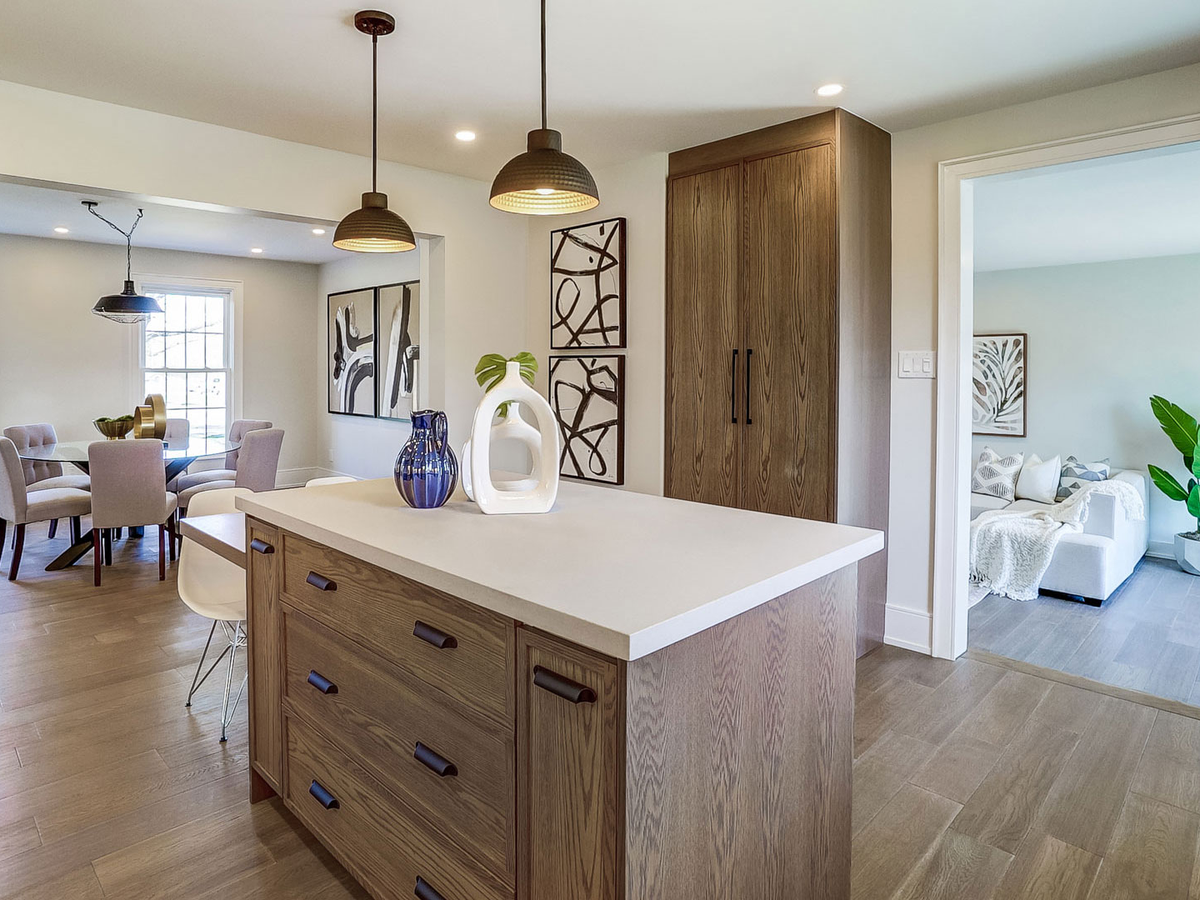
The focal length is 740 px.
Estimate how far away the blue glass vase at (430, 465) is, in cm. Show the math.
Opposite edges: (425, 409), (424, 509)
Physical size ≈ 26.1 cm
Size in the image = sqrt((425 - 424)^2 + (509 - 409)^2) = 100 px
Distance = focal length * physical size / size in the image = 740 * 26.1 / 100 = 193.1 cm
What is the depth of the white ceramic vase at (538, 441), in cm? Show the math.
Opposite edges: (517, 360), (506, 514)
Physical size ≈ 38.6 cm
Size in the image = sqrt((517 - 506)^2 + (514 - 360)^2) = 154 px
Distance = focal length * physical size / size in the image = 740 * 38.6 / 154 = 185.5 cm
